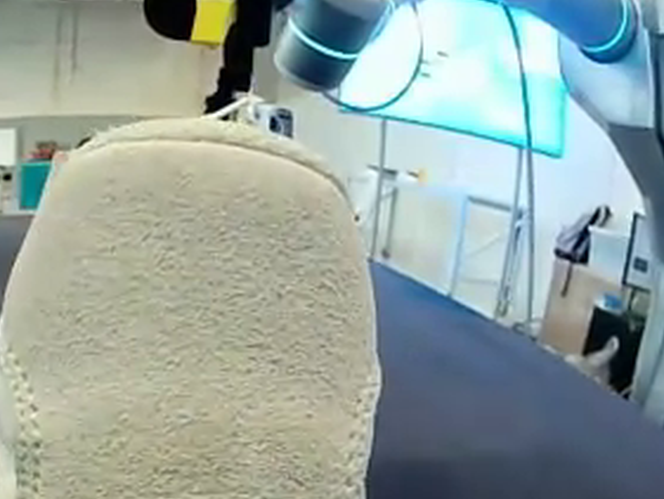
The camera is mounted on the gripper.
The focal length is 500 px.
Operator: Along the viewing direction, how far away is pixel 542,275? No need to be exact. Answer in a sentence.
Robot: I'd say 3.3 m.
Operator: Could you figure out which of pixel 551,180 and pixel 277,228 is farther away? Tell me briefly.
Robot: Probably pixel 551,180.
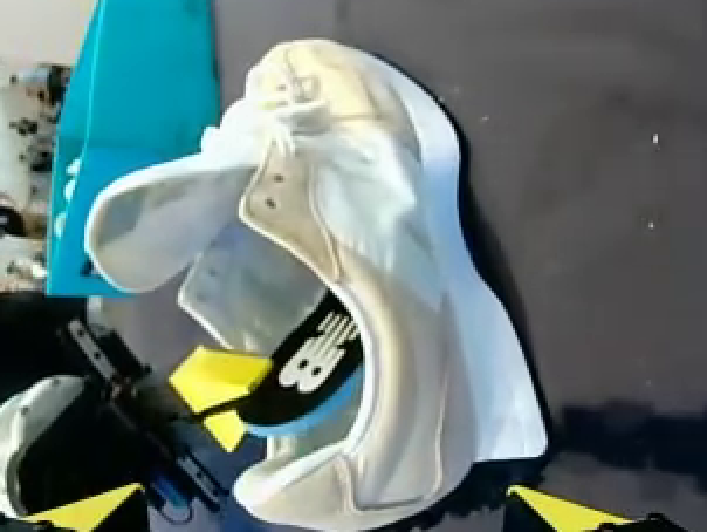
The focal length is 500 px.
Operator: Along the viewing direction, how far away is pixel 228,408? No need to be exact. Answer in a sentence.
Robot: I'd say 0.2 m.
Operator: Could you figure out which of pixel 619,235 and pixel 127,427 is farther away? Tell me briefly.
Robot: Probably pixel 127,427.
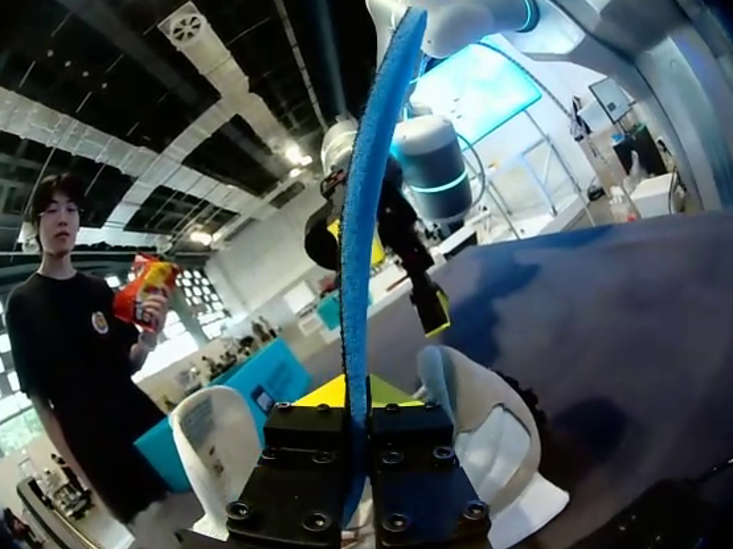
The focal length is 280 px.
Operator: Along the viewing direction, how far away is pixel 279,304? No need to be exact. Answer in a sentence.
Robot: I'd say 7.5 m.
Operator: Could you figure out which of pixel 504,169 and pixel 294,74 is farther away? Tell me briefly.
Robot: Probably pixel 294,74.
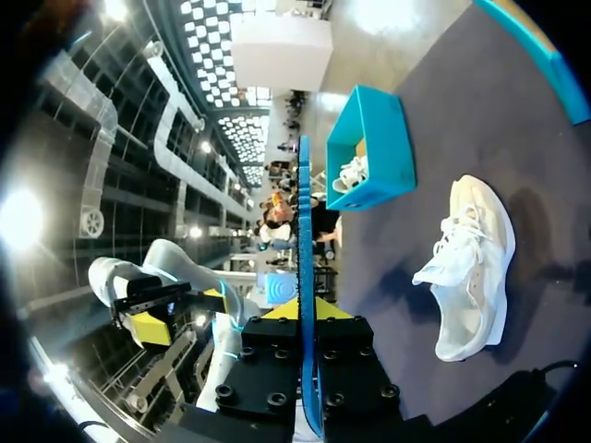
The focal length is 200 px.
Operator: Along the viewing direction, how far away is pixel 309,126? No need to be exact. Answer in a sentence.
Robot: I'd say 5.5 m.
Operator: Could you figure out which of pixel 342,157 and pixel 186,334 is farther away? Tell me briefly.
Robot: Probably pixel 186,334.
